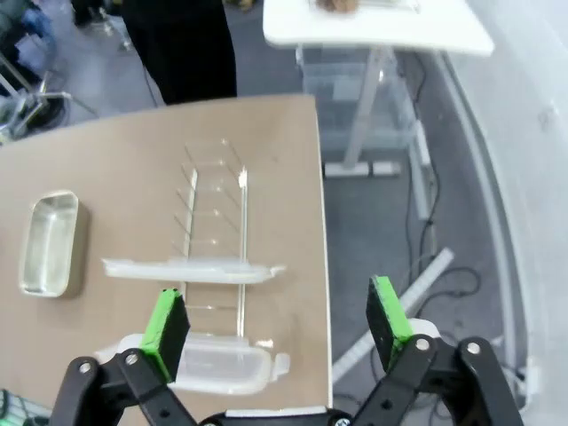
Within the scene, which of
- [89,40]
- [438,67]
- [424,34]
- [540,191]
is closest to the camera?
[424,34]

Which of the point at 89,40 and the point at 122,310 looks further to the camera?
the point at 89,40

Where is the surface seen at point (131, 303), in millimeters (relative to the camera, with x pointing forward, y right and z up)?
(457, -246, -134)

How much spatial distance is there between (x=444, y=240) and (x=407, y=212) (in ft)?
0.768

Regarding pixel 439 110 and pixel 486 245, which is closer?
pixel 486 245

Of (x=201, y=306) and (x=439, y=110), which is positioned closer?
(x=201, y=306)

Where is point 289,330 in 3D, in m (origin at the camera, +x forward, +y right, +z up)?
(0.445, 0.003, -0.161)

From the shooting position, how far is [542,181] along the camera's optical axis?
102.7cm

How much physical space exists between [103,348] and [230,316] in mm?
220

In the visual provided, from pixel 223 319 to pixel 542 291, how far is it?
1.318m

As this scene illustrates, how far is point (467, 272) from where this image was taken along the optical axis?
4.619 feet

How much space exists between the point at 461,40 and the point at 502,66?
843 mm

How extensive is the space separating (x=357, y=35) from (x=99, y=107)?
1.965 metres

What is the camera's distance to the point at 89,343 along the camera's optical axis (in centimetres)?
43.1

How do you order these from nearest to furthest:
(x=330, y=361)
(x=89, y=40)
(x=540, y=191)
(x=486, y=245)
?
(x=330, y=361)
(x=540, y=191)
(x=486, y=245)
(x=89, y=40)

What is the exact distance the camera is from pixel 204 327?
1.457 ft

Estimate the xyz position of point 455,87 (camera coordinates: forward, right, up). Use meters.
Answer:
(1.658, 1.017, 0.793)

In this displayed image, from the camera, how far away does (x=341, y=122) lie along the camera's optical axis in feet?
5.248

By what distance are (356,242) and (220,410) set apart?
117.7 centimetres

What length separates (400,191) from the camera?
159.2cm

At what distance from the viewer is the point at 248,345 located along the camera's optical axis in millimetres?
434

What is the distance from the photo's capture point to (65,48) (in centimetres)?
228.1

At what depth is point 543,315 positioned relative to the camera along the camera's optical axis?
100.9 centimetres
